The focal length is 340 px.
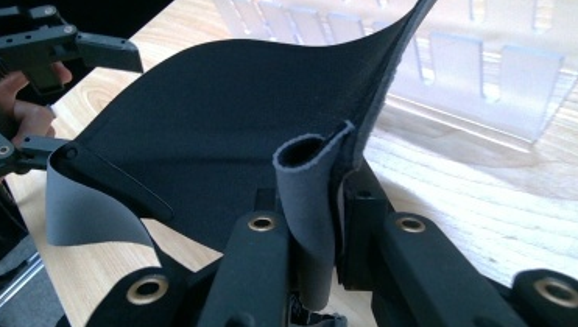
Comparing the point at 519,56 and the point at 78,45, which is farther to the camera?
the point at 78,45

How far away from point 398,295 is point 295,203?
2.7 cm

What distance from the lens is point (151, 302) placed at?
56mm

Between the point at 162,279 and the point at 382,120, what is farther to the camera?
the point at 382,120

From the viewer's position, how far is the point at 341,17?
0.233m

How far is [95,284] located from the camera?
261 millimetres

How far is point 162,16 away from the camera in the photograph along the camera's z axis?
1.632 ft

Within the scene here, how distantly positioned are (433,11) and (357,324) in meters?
0.223

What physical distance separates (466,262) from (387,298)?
1.9cm

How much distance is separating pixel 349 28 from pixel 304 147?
0.192 metres

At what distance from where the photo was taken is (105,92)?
16.82 inches

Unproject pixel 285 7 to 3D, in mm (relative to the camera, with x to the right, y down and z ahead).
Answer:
(-2, -125, 268)

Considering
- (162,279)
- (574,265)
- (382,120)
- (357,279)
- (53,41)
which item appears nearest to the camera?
(162,279)

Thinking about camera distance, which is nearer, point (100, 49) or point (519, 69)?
point (519, 69)

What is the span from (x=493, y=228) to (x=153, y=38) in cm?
46.2

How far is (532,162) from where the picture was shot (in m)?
0.197

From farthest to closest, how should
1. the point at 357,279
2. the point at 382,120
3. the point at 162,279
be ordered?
the point at 382,120 → the point at 357,279 → the point at 162,279

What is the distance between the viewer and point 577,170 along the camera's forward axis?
0.612 ft

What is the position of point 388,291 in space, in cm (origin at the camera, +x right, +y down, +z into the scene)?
(2.1, 2.7, 7.2)

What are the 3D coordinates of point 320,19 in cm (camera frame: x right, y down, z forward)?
(2.3, -10.7, 24.9)

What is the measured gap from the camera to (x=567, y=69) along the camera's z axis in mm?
221

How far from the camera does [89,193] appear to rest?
168 mm
